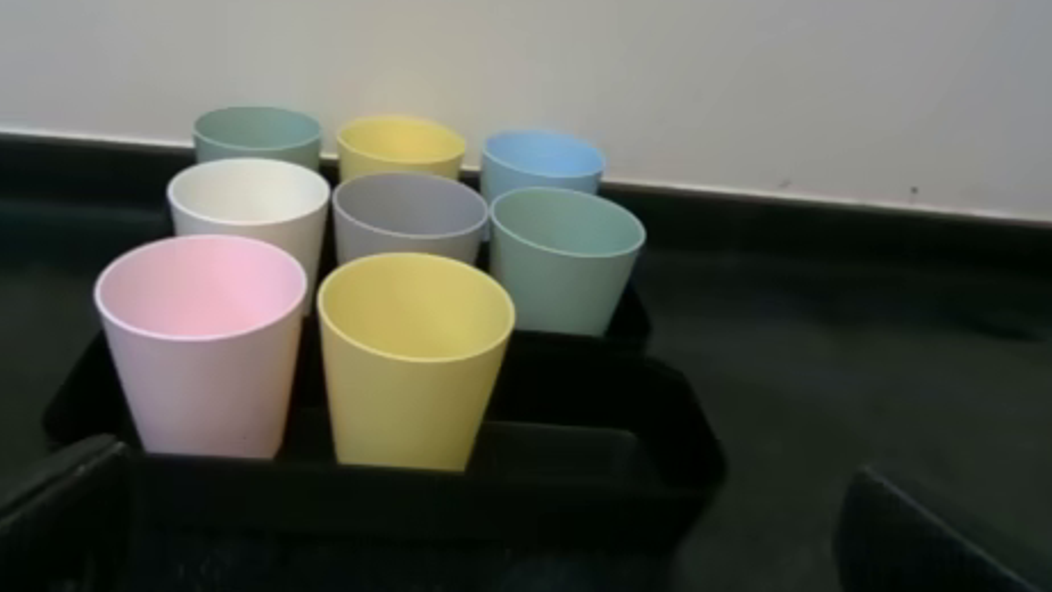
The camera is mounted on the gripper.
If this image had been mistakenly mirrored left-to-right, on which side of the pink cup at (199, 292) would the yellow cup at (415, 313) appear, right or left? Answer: Left
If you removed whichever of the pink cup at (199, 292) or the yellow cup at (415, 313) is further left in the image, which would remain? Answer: The yellow cup
